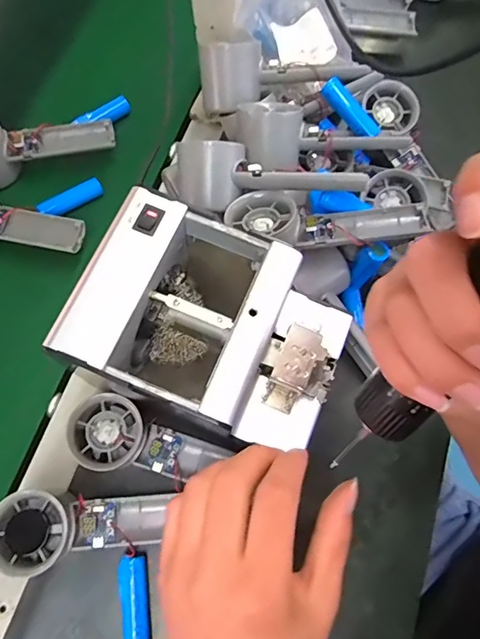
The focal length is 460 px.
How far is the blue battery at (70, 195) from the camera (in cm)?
47.6
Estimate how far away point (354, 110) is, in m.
0.426
